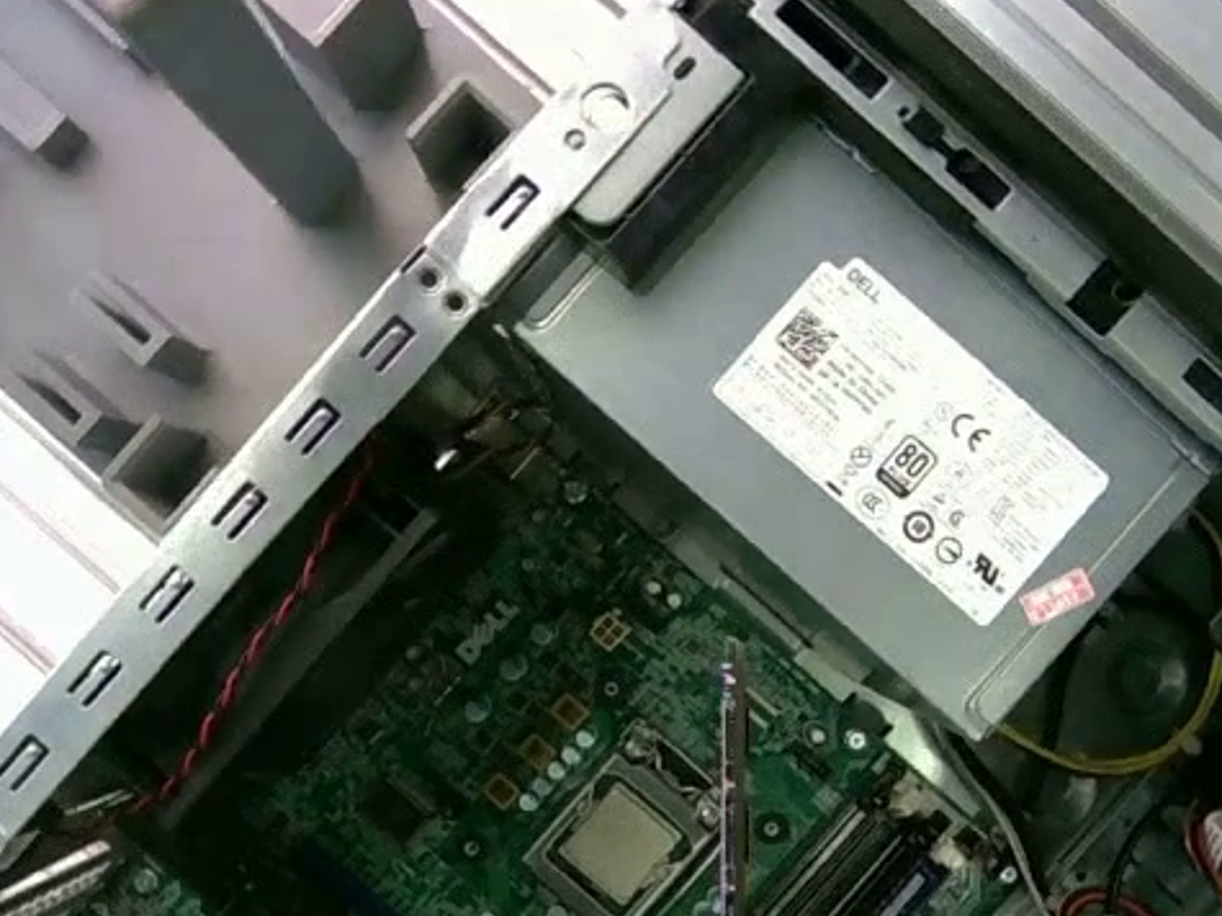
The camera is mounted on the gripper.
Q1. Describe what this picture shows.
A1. It shows the inside of an opened desktop computer, with a metal power supply, a green circuit board and a bare processor in its socket.

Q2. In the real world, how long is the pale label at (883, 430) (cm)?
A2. 7.7 centimeters

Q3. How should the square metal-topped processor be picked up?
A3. By its edges, after releasing its clamp.

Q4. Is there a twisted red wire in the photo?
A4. Yes, a red and black one.

